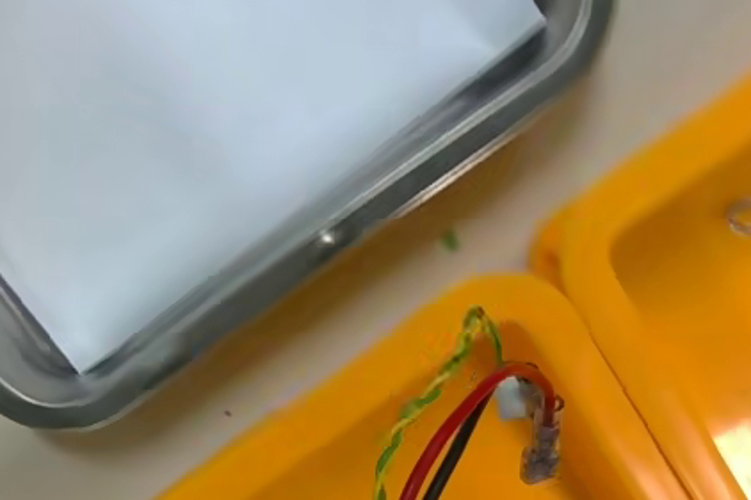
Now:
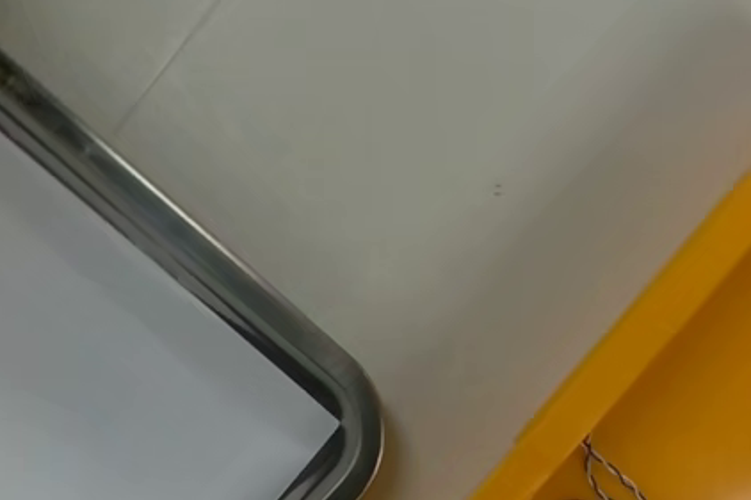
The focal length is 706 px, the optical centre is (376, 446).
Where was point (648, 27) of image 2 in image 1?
out of view
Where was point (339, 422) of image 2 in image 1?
[543, 18]
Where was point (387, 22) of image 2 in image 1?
out of view
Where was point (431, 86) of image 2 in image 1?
out of view
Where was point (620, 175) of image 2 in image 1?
out of view
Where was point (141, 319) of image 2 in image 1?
out of view
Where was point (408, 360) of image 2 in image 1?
out of view
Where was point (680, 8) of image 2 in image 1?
out of view
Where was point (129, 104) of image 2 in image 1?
out of view
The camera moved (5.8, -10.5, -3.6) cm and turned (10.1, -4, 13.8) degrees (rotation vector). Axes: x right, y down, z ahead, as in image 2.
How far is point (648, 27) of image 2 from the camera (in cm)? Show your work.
Same point in image 1: out of view, so can't triangulate
Depth by eye ≈ 29.3 cm
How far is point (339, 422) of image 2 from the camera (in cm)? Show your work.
Same point in image 1: (543, 18)
Lens distortion: small
With the camera's turn undone = (543, 18) rotated by (-10.1, 4, -13.8) degrees = (493, 138)
Shift in y = 138 - 422 = -284 px
Pixels from centre = 138 - 446 = -308 px
Depth = (focal length · move down - pixels from centre · move ahead) / shift = (706 · (-10.5) - (-308) · (-3.6)) / (-284) = (-7413 - 1108.8) / (-284) = -8521.8 / (-284) = 30.0 cm
